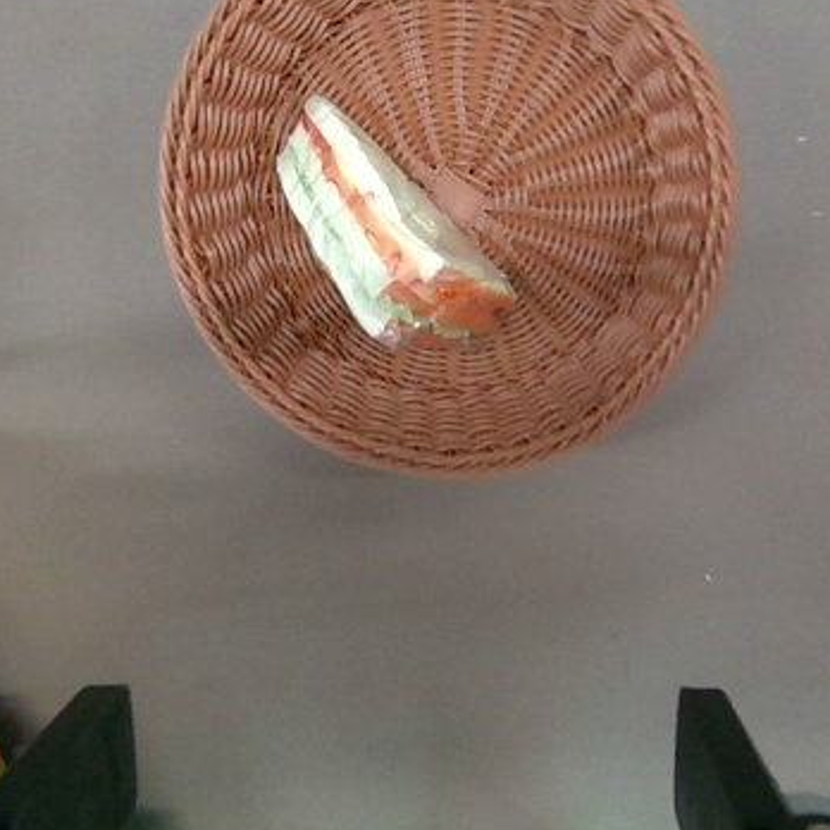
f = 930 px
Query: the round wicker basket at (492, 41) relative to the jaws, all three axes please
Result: Estimate: 2.0 centimeters right, 18.7 centimeters up and 35.5 centimeters forward.
